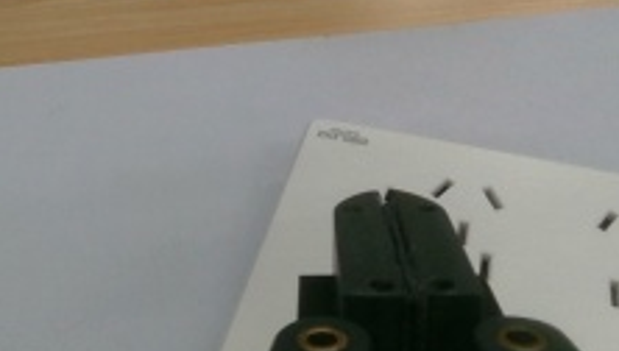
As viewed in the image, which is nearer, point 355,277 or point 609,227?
point 355,277

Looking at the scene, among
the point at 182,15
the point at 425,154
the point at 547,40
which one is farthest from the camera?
the point at 182,15

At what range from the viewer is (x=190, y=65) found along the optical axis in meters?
0.242

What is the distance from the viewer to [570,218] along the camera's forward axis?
158mm

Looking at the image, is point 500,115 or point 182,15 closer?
point 500,115

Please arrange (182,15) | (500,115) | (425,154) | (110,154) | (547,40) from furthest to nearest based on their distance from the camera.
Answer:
(182,15), (547,40), (500,115), (110,154), (425,154)

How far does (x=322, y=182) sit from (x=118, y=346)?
0.069 metres

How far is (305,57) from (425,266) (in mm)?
176

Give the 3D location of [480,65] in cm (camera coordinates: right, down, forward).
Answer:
(7.0, -4.4, 24.7)

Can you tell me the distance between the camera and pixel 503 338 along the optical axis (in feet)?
0.235

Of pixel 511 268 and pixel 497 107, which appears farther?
pixel 497 107

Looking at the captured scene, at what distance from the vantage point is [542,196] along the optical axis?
163 mm

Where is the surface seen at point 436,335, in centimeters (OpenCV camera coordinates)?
(1.6, 2.1, 7.6)

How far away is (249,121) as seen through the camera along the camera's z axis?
22.0 cm

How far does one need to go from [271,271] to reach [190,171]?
2.71 inches

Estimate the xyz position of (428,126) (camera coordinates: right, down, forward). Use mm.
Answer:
(43, -17, 221)

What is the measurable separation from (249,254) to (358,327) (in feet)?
0.356

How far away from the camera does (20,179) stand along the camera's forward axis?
0.197 metres

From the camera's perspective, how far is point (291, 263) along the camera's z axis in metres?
0.147

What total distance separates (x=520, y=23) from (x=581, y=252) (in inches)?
5.84

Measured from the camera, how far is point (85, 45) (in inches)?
11.26

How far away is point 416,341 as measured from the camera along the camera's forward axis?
0.077 meters

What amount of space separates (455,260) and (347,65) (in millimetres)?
169
